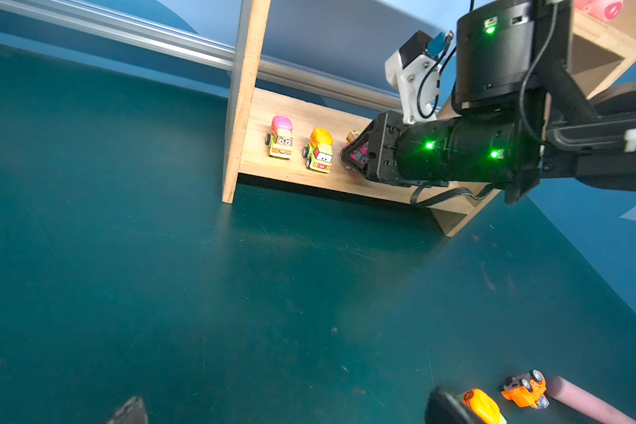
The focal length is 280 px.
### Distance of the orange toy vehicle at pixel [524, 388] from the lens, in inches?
12.1in

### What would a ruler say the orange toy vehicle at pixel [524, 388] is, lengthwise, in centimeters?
4.7cm

